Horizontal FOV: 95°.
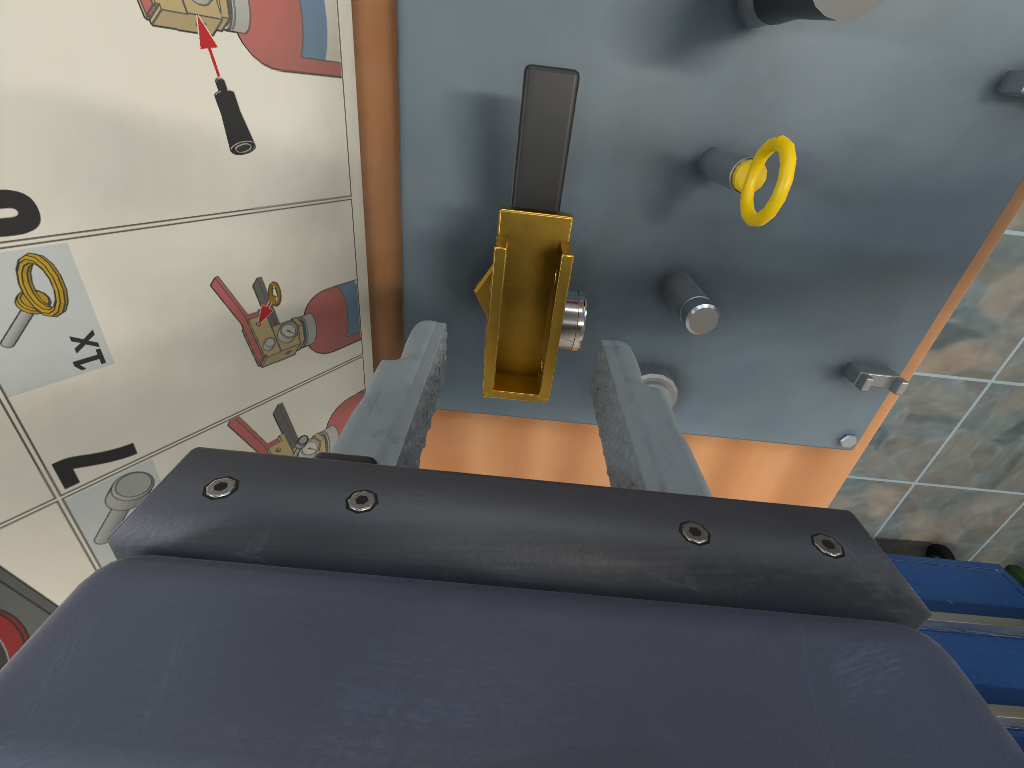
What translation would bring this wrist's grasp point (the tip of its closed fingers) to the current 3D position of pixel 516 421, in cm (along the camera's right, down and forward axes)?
(0.0, 3.2, 12.4)

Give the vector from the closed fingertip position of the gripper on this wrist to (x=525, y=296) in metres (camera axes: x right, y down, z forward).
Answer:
(0.002, -0.022, 0.008)

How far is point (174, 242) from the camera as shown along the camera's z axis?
15.7 cm

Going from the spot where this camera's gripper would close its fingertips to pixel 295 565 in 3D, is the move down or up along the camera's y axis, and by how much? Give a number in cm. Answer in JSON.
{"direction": "down", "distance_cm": 3.3}

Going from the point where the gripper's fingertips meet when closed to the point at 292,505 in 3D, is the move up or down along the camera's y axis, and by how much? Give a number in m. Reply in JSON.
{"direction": "down", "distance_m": 0.027}

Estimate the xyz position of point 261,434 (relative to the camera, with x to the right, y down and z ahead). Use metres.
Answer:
(-0.114, 0.023, 0.215)

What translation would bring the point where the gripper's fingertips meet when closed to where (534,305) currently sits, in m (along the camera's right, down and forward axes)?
(0.005, -0.019, 0.010)

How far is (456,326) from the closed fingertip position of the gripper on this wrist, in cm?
9.1

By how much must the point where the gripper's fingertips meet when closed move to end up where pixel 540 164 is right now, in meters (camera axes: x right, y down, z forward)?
(0.007, -0.066, -0.002)

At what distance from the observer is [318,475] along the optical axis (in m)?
0.074

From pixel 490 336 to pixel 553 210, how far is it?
5.2 cm

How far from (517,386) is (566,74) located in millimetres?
105

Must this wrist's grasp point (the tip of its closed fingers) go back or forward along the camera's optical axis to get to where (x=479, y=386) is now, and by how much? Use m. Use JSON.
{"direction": "forward", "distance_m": 0.102}

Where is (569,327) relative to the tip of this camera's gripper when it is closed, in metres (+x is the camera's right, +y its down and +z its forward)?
(0.020, -0.013, 0.023)

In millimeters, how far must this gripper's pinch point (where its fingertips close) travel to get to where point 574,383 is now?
105

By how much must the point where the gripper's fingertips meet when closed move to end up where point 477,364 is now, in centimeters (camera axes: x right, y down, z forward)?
(-2.2, -0.1, 9.5)

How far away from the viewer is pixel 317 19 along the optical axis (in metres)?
0.171

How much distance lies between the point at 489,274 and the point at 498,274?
0.056 m

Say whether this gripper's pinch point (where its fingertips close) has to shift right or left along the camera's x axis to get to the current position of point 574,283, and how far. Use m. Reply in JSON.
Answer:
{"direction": "right", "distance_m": 0.028}

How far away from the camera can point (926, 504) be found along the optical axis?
1395 millimetres
